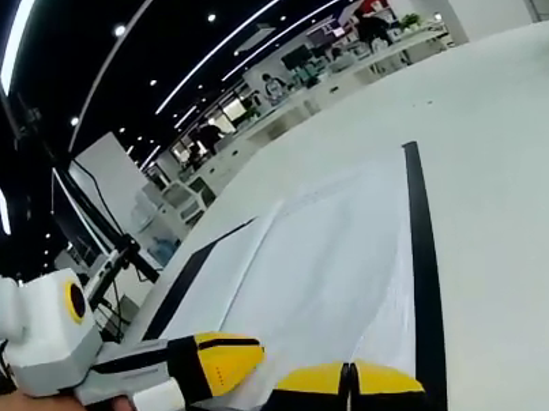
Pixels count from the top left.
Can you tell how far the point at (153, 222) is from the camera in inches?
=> about 156.1 in
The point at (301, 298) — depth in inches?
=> about 8.2 in
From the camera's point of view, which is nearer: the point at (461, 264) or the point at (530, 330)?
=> the point at (530, 330)
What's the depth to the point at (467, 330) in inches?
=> about 4.3 in
